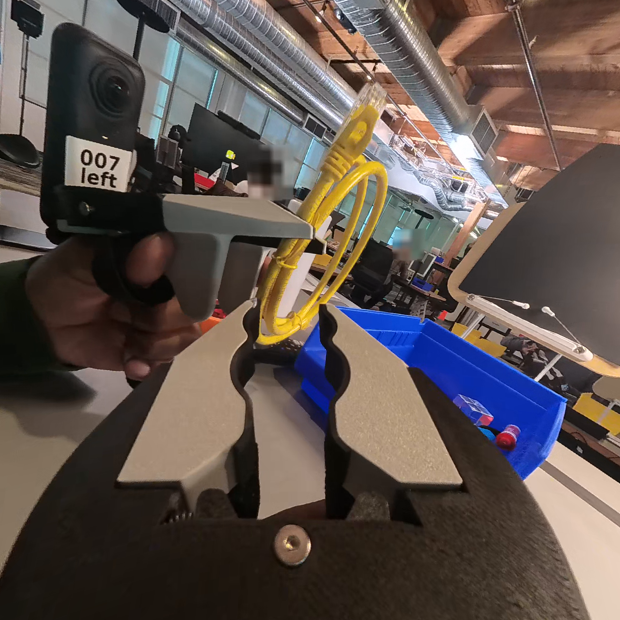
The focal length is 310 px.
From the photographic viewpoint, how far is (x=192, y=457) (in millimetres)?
64

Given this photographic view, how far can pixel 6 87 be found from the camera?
3.957 m

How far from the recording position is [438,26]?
383.4 centimetres

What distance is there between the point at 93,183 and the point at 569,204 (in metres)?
0.771

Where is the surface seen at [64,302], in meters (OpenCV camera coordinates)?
(-0.147, -0.004, 0.176)

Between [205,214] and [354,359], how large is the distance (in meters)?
0.087

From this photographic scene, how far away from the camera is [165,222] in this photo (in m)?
0.133

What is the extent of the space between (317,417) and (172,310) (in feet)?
0.646

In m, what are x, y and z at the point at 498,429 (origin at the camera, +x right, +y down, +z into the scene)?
(0.269, 0.175, 0.453)

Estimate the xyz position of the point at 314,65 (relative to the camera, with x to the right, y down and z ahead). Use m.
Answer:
(0.028, -3.543, 4.829)

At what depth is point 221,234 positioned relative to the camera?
13.7 centimetres

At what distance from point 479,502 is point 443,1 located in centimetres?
493.0

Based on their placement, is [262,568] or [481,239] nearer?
[262,568]

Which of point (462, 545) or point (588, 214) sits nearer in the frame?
point (462, 545)

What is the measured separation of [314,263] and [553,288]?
237.4cm

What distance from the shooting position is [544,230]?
2.071 feet

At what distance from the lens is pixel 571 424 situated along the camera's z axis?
1.421 m

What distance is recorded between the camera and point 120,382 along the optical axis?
0.240 metres

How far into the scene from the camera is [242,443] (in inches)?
2.70

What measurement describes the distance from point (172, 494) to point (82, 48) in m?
0.219
